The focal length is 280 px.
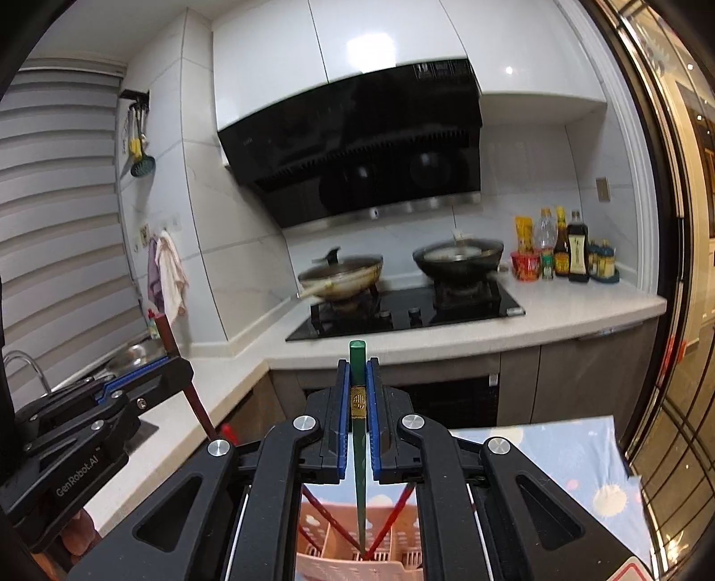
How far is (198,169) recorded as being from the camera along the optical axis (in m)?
0.74

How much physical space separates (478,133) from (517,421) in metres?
0.93

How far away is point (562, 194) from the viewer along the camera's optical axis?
3.066ft

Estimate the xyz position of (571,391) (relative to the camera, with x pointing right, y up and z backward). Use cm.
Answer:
(64.3, -27.5, -62.5)

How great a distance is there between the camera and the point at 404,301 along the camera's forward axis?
1.01 metres

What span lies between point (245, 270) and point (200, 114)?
0.64 m

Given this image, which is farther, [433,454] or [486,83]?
[486,83]

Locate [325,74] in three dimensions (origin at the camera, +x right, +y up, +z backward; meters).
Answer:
(-0.109, 0.726, -0.667)

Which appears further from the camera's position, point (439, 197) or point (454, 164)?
point (439, 197)

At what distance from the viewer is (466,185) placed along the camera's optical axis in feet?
3.15

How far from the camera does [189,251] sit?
0.76m

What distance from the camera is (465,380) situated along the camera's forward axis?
0.69 m

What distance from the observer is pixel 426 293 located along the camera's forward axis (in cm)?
103.8

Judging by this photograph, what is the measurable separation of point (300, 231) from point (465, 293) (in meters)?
0.77

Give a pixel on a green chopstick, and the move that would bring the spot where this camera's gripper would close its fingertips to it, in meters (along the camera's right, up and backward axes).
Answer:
(358,358), offset (-0.002, 0.012, 0.013)

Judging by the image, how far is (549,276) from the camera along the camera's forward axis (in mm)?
898

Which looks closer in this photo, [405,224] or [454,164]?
[454,164]

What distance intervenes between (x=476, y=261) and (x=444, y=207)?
1.452 ft
